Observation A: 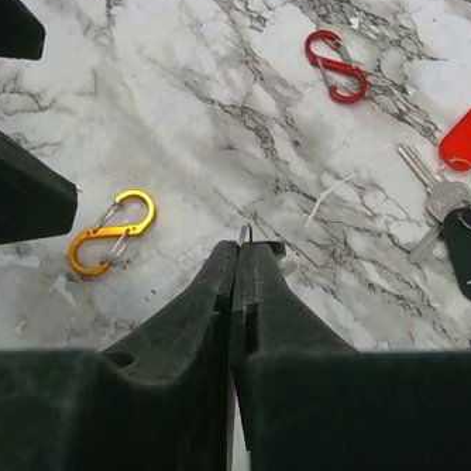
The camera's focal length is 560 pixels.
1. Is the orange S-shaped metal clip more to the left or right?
left
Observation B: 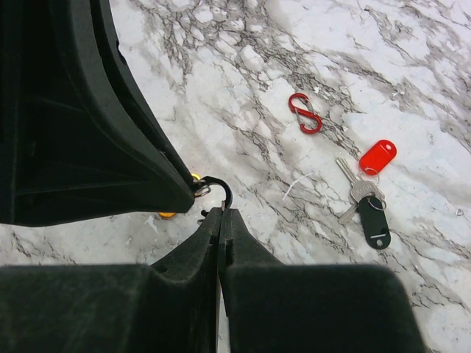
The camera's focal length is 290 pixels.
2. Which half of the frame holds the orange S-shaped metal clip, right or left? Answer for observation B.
right
